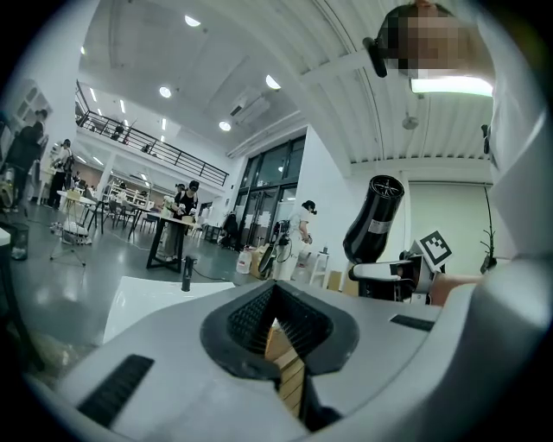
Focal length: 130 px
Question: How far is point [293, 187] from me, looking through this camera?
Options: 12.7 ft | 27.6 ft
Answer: 12.7 ft

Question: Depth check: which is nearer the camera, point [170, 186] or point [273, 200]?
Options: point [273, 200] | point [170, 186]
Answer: point [273, 200]

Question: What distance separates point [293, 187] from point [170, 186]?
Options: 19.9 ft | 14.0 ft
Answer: 19.9 ft

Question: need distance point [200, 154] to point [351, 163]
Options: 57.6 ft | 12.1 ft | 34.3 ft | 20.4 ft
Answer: 20.4 ft

